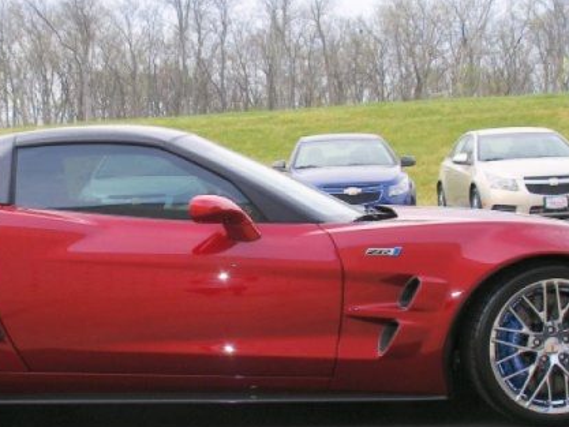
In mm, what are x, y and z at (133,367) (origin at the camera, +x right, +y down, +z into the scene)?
(-627, 639, 4649)

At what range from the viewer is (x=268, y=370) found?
464 cm

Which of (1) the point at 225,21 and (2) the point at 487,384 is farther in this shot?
(1) the point at 225,21

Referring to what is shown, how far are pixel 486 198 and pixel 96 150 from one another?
11.6m

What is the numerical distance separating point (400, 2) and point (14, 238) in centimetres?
5772

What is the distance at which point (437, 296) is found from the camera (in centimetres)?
467

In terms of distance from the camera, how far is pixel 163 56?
5927cm

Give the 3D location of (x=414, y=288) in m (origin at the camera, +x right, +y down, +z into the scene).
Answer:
(0.53, 0.31, 4.68)

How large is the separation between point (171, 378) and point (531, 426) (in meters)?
1.50

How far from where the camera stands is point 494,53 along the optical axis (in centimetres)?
6088

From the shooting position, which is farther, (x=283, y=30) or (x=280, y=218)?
(x=283, y=30)

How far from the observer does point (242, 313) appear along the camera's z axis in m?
4.61

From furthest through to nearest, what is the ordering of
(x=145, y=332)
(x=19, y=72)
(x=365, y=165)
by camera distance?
1. (x=19, y=72)
2. (x=365, y=165)
3. (x=145, y=332)

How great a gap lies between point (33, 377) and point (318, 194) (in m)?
1.59

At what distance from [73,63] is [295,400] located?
178 ft

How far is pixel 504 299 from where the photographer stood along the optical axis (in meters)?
4.71

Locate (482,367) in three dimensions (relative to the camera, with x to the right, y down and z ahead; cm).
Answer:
(80, 63, 468)

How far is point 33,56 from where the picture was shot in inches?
2237

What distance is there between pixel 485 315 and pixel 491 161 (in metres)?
12.2

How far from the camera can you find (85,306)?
4.64m

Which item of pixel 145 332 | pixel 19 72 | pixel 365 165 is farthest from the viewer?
pixel 19 72

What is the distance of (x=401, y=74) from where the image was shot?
61202 millimetres
